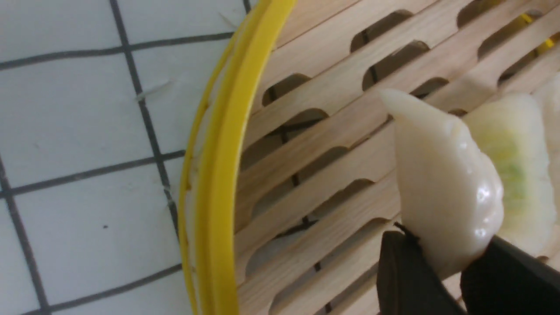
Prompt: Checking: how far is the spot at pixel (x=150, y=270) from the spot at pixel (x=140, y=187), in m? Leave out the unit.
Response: 0.030

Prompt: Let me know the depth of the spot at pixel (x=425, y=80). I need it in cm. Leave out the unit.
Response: 16.0

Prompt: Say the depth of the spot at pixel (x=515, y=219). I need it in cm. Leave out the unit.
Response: 14.7

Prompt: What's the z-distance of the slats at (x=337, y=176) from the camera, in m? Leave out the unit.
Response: 0.142

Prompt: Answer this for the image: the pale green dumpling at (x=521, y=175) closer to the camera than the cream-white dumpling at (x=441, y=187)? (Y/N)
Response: N.

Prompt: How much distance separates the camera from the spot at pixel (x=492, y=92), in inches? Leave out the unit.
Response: 6.6

